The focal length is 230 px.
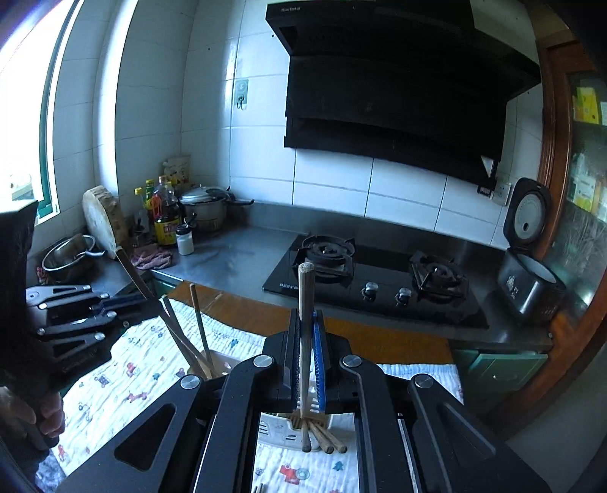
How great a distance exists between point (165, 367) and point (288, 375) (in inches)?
18.24

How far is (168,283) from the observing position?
0.717 metres

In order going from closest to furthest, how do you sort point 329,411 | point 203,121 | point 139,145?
point 329,411 < point 139,145 < point 203,121

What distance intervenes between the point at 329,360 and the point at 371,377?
0.019 m

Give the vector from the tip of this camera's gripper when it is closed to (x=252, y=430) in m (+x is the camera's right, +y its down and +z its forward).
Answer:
(-0.015, 0.012, -0.078)

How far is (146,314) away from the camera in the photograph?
6.10 inches

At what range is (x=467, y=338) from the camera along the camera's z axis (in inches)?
20.73

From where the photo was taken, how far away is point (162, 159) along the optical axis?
0.944 m

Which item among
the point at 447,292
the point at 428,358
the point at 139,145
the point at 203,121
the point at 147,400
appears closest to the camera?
the point at 147,400

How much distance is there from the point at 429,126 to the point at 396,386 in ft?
2.972

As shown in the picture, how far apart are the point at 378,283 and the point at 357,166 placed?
1.609ft

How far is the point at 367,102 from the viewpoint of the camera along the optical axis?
2.261ft

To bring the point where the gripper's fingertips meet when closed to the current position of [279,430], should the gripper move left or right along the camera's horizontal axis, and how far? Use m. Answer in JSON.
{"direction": "left", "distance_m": 0.031}

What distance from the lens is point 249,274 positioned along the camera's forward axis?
752 mm

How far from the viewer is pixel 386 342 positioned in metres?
0.515

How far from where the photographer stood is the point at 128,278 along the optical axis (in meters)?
0.657

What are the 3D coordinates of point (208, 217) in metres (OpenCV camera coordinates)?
(-0.412, -0.179, 0.952)

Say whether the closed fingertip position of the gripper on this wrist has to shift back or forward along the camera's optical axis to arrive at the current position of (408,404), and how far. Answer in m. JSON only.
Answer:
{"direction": "back", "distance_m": 0.067}

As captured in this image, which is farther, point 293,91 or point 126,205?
point 126,205

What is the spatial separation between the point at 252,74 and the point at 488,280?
141.3 centimetres

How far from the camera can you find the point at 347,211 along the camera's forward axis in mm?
1003

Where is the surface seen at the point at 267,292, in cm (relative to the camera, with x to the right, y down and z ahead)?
(-10.3, 10.0, 67.9)

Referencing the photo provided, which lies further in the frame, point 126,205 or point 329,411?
point 126,205

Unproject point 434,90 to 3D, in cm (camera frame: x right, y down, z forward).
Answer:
(48.4, -61.3, 58.5)

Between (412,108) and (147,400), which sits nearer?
(147,400)

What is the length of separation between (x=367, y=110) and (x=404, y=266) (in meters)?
0.615

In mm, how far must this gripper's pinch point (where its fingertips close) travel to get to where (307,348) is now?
18
